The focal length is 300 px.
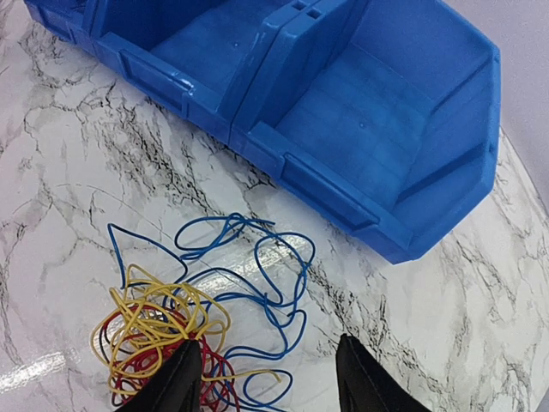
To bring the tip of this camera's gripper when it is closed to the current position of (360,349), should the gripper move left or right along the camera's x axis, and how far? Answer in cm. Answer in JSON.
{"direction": "right", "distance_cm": 2.8}

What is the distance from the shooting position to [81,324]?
0.564 feet

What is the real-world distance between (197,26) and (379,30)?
0.658 feet

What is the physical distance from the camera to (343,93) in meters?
0.278

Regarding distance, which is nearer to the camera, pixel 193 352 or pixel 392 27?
pixel 193 352

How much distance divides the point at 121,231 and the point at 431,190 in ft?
0.752

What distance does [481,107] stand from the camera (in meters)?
0.180

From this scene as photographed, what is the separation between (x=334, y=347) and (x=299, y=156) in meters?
0.142

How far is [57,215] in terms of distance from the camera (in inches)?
7.58

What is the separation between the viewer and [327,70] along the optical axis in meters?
0.283

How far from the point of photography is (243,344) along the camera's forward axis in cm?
19.1

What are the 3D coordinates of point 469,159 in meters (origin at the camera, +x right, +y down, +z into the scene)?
(0.133, -0.029, 0.163)

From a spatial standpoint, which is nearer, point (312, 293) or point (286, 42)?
point (286, 42)

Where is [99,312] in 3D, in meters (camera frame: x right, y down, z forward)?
(-0.119, 0.078, 0.178)

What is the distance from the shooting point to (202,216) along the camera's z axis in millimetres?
216

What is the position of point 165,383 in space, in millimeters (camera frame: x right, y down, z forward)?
(-27, 47, 65)

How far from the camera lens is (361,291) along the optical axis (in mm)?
219

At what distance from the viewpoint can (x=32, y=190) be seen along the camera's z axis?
19.3 centimetres

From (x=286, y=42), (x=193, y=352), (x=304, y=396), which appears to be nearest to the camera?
(x=193, y=352)

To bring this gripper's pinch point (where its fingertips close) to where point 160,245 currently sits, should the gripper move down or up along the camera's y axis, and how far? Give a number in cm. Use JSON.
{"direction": "up", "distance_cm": 2.2}

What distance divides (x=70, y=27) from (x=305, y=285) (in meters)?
0.301

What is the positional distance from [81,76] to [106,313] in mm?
223

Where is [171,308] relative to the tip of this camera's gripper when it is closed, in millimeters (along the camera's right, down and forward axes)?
(-63, 16, 84)

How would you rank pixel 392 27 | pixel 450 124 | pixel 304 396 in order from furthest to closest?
pixel 392 27, pixel 450 124, pixel 304 396

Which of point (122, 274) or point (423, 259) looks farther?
point (423, 259)

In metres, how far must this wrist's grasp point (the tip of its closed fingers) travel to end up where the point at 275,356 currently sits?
0.114

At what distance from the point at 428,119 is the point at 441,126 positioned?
54mm
